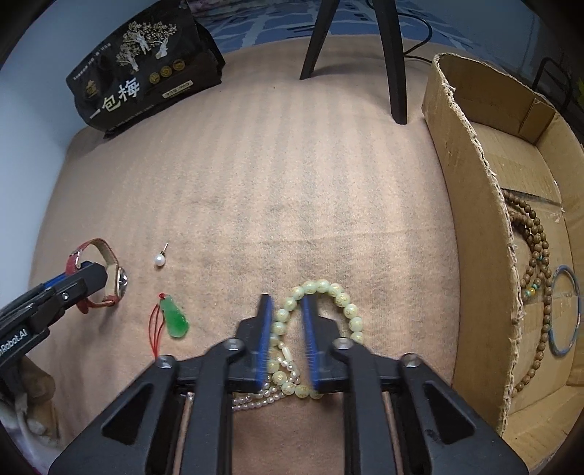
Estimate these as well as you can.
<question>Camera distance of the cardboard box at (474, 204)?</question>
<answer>77mm</answer>
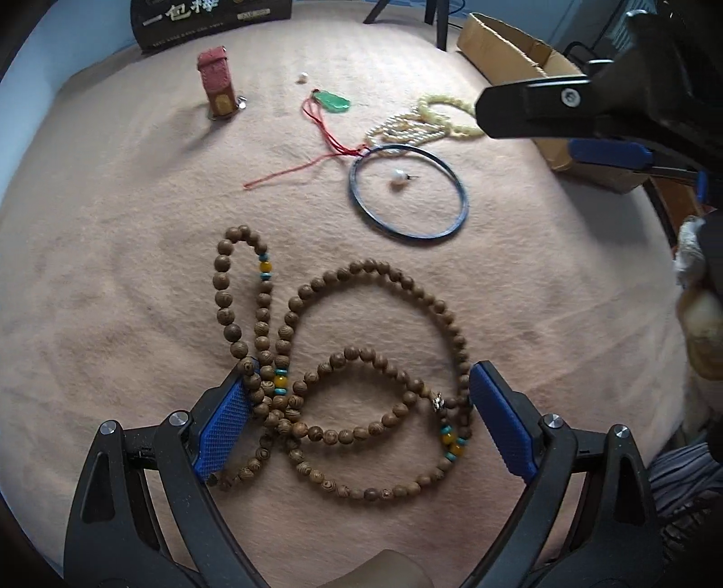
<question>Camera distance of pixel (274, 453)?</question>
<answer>101mm</answer>
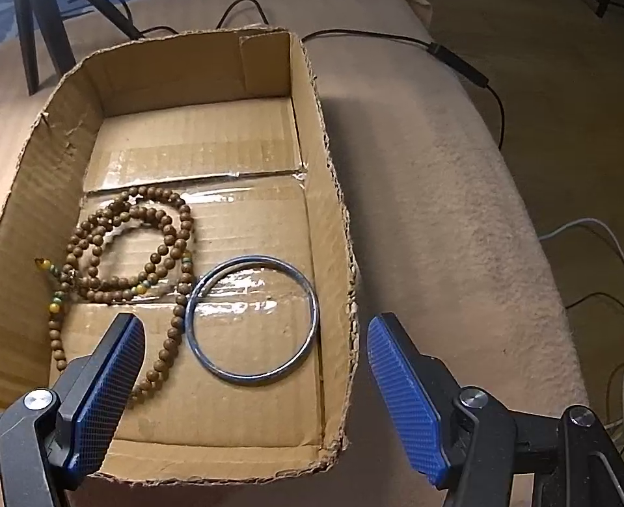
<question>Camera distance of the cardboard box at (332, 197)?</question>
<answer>183mm</answer>
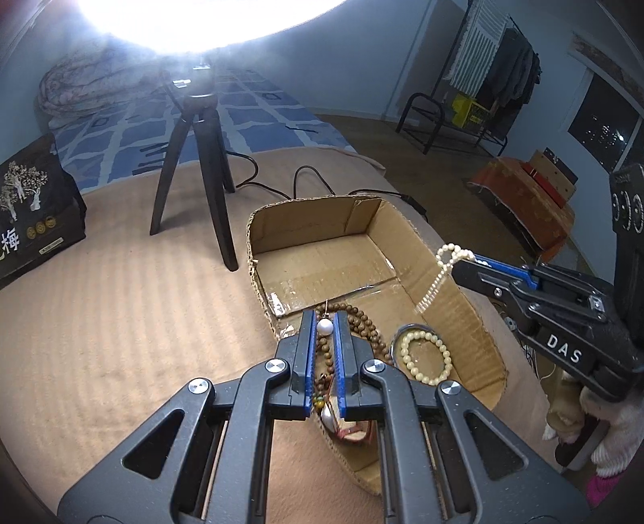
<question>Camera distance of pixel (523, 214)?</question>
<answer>1092mm</answer>
